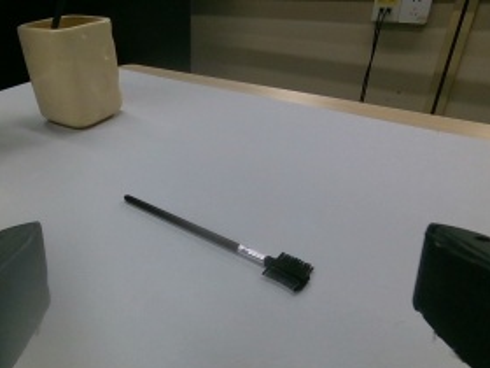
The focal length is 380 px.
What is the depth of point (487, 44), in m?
1.172
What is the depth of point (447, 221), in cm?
26.7
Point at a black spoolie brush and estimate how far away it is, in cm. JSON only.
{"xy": [287, 268], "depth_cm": 23.4}
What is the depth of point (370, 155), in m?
0.354
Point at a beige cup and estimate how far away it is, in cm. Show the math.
Pixel: (69, 51)
Edge pixels: (31, 79), (116, 64)
Size in the image = √((116 - 31)² + (79 - 64)²) = 86 px
Real size ≈ 9.7 cm
Depth = focal length × real size / size in the image = 380 × 9.7 / 86 = 42.9 cm
